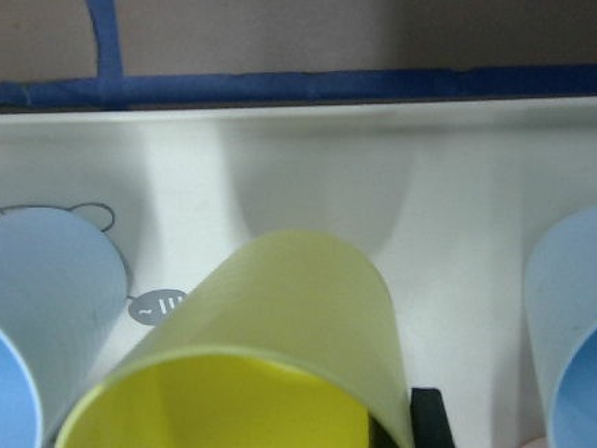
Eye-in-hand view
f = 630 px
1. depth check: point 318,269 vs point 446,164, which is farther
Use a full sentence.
Between point 318,269 and point 446,164, the greater distance from the camera belongs to point 446,164.
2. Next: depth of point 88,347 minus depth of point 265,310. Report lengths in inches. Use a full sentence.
From the viewpoint, point 88,347 is farther than point 265,310 by approximately 2.6 inches.
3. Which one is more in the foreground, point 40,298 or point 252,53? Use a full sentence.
Of point 40,298 and point 252,53, the camera is closer to point 40,298.
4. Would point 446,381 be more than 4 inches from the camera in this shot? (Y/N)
Y
